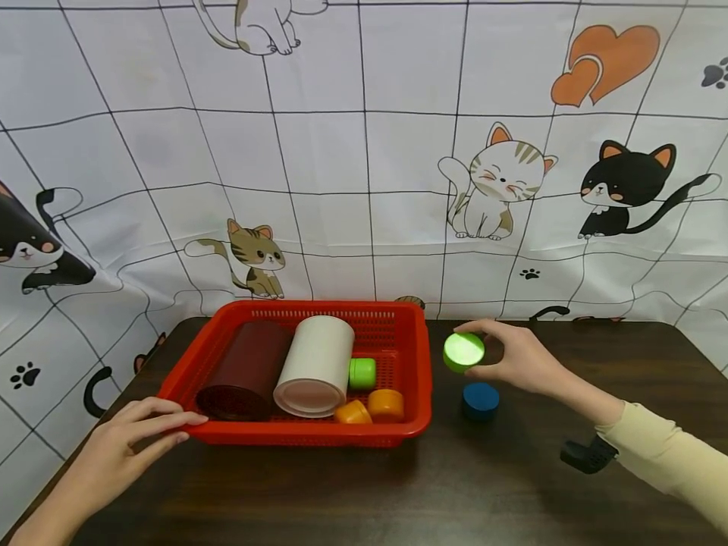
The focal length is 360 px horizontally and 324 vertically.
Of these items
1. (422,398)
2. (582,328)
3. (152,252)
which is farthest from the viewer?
(582,328)

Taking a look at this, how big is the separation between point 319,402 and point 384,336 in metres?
0.172

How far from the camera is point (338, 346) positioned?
1.893ft

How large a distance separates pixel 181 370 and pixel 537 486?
49.8 centimetres

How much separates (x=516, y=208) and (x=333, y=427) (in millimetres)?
417

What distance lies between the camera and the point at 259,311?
656mm

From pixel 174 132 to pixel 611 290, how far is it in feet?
2.489

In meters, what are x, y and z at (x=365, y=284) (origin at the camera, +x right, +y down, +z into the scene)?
(0.002, 0.022, 0.648)

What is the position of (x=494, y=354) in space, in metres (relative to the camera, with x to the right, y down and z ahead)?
(0.185, 0.128, 0.503)

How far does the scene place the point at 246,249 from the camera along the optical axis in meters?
0.672

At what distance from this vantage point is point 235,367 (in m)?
0.526

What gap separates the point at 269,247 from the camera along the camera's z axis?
644 mm

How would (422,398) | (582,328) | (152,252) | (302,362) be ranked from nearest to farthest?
(422,398) → (302,362) → (152,252) → (582,328)

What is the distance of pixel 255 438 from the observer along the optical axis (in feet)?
1.536

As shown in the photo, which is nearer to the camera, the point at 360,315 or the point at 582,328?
the point at 360,315

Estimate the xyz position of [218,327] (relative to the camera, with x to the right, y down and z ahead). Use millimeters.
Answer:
(-231, 96, 605)

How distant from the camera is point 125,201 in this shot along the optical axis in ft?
1.921

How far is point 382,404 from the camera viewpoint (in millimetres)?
516

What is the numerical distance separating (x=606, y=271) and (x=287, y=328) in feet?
1.818

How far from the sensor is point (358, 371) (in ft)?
1.846

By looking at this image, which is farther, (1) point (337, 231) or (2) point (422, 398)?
(1) point (337, 231)

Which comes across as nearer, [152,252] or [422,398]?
[422,398]

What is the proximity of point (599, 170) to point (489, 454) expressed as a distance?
1.540 ft
